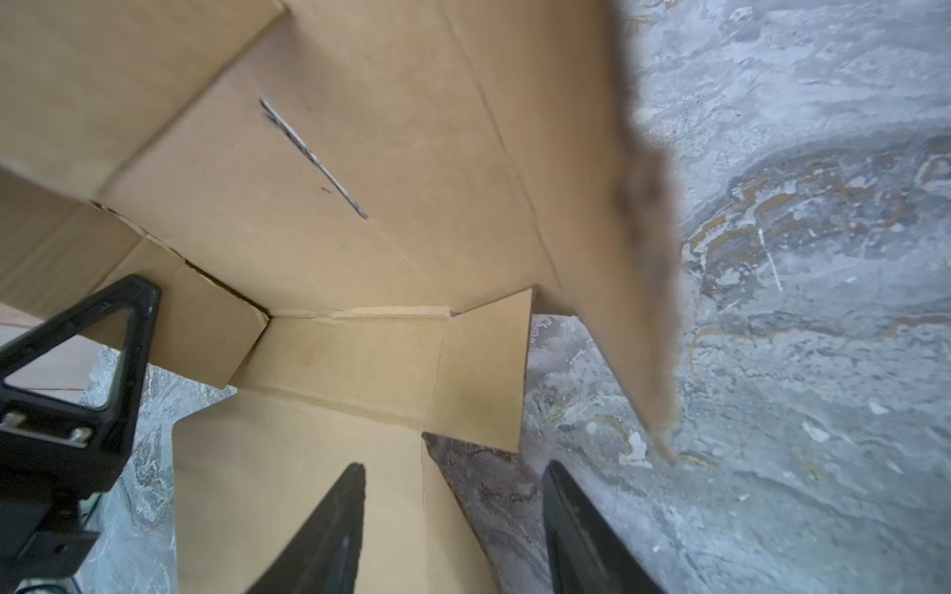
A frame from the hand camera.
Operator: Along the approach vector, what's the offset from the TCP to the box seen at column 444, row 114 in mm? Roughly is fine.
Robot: 12 millimeters
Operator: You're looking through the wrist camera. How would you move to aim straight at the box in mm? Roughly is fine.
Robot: Left 3 millimeters, up 88 millimeters
